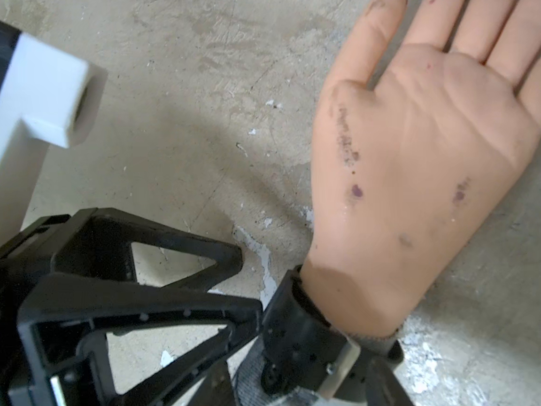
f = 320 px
Q: gripper pushed 10 millimeters where it points... still short of the watch at (312,357)?
a. Yes b. No
A: a
Q: Where does the watch at (312,357) sit laterally compared with the fingertips?
A: Right: 6 millimeters
